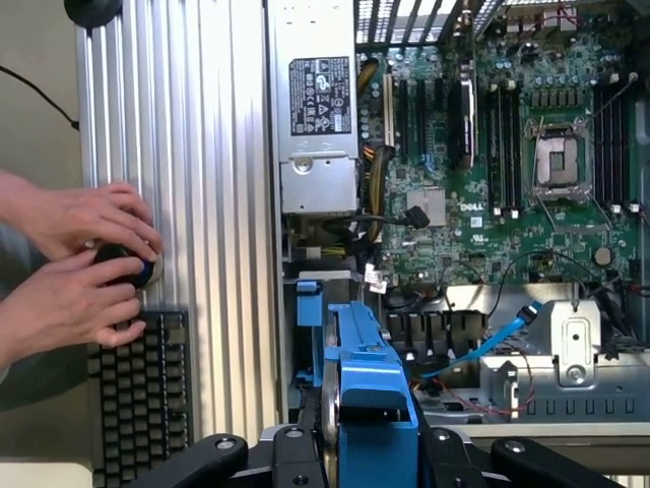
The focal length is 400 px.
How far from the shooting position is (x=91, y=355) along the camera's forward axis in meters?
0.490

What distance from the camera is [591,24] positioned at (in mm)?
460

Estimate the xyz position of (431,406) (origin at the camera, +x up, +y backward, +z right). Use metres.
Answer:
(-0.156, -0.393, 0.106)

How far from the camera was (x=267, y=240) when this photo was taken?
0.511m

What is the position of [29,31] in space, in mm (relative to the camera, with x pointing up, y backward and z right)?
(301, -547, -407)

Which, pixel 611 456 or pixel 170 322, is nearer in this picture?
pixel 611 456

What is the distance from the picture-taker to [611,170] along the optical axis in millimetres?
465

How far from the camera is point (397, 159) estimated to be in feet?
1.572

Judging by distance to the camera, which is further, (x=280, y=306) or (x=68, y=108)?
(x=68, y=108)

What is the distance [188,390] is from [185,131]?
1.089 feet

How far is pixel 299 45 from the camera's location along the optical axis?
333 millimetres

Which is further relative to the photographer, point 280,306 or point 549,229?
point 549,229

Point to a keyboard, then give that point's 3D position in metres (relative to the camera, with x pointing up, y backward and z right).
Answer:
(141, 407), at (-0.194, -0.485, -0.223)

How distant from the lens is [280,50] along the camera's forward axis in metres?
0.333

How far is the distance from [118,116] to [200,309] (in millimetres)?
273

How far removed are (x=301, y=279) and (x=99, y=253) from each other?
0.270 metres

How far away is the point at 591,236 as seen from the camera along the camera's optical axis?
471 millimetres

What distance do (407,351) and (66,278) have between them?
1.189 ft
